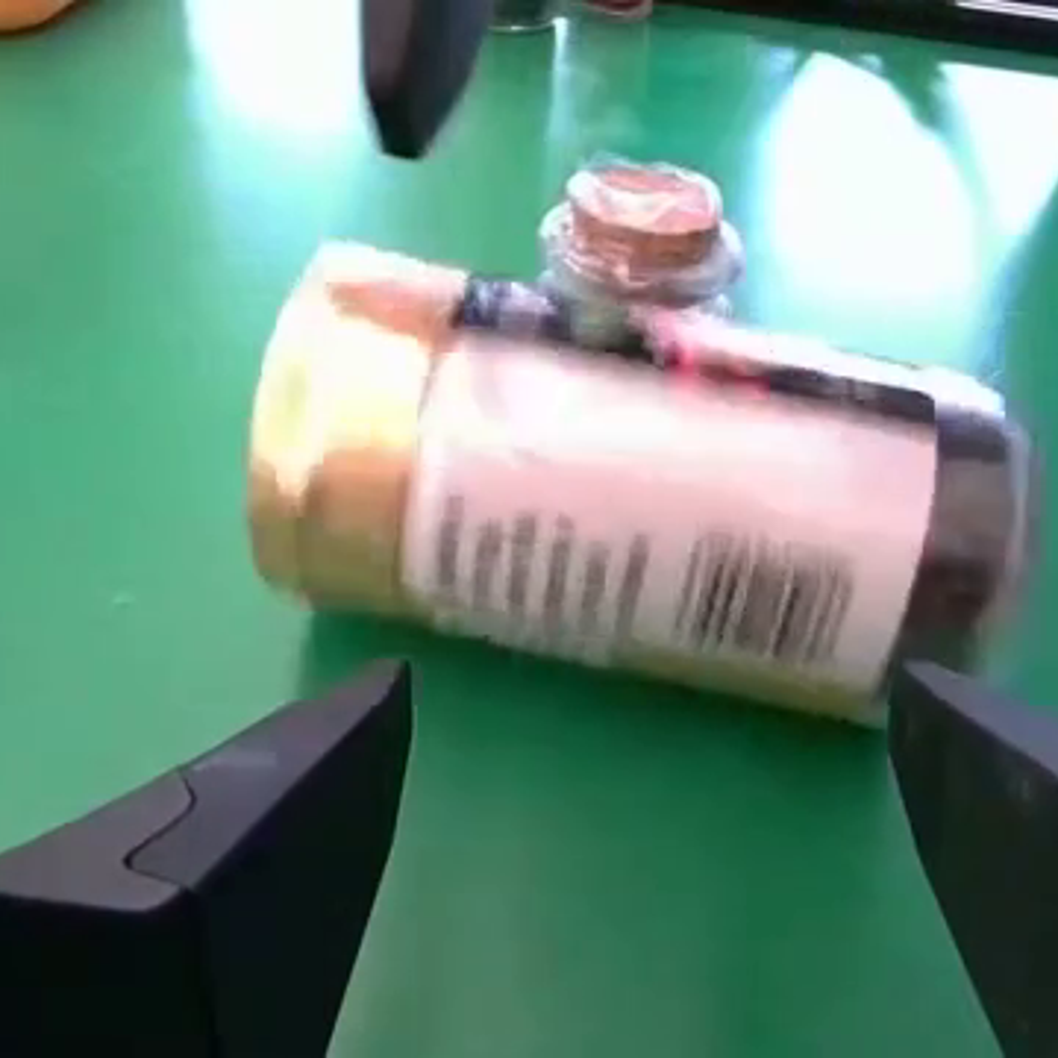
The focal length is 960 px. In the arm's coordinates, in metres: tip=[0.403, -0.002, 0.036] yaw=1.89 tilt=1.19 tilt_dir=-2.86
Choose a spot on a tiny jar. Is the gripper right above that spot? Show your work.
Tiny jar: at (639, 239)
Going straight down, the gripper lands at: (610, 892)
Gap right in the picture ≈ -0.002 m
Gap up in the picture ≈ 0.062 m
Picture right, in the arm's axes = (cos(yaw), sin(yaw)) = (cos(1.89), sin(1.89)) = (-0.314, 0.949)
Picture up, in the arm's axes = (-sin(yaw), cos(yaw)) = (-0.949, -0.314)
Move = gap right · picture right + gap up · picture up = -0.002 · (-0.314, 0.949) + 0.062 · (-0.949, -0.314) = (-0.058, -0.021) m
Target = tip + move = (0.403, -0.002) + (-0.058, -0.021) = (0.345, -0.023) m
Distance to move = √((-0.058)² + (-0.021)²) = 0.062 m
Lined up (within 0.02 m)? 0.062 ≥ 0.02, so no
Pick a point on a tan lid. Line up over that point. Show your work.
Tan lid: at (333, 436)
Going straight down, the gripper lands at: (610, 892)
Gap right in the picture ≈ -0.043 m
Gap up in the picture ≈ 0.038 m
Picture right, in the arm's axes = (cos(yaw), sin(yaw)) = (cos(1.89), sin(1.89)) = (-0.314, 0.949)
Picture up, in the arm's axes = (-sin(yaw), cos(yaw)) = (-0.949, -0.314)
Move = gap right · picture right + gap up · picture up = -0.043 · (-0.314, 0.949) + 0.038 · (-0.949, -0.314) = (-0.023, -0.053) m
Target = tip + move = (0.403, -0.002) + (-0.023, -0.053) = (0.380, -0.055) m
Distance to move = √((-0.023)² + (-0.053)²) = 0.058 m
Lined up to begin with (within 0.02 m)? 0.058 ≥ 0.02, so no
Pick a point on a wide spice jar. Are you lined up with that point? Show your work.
Wide spice jar: at (636, 504)
Going straight down, the gripper lands at: (610, 892)
Gap right in the picture ≈ -0.001 m
Gap up in the picture ≈ 0.031 m
Picture right, in the arm's axes = (cos(yaw), sin(yaw)) = (cos(1.89), sin(1.89)) = (-0.314, 0.949)
Picture up, in the arm's axes = (-sin(yaw), cos(yaw)) = (-0.949, -0.314)
Move = gap right · picture right + gap up · picture up = -0.001 · (-0.314, 0.949) + 0.031 · (-0.949, -0.314) = (-0.029, -0.011) m
Target = tip + move = (0.403, -0.002) + (-0.029, -0.011) = (0.374, -0.013) m
Distance to move = √((-0.029)² + (-0.011)²) = 0.031 m
Lined up (within 0.02 m)? 0.031 ≥ 0.02, so no
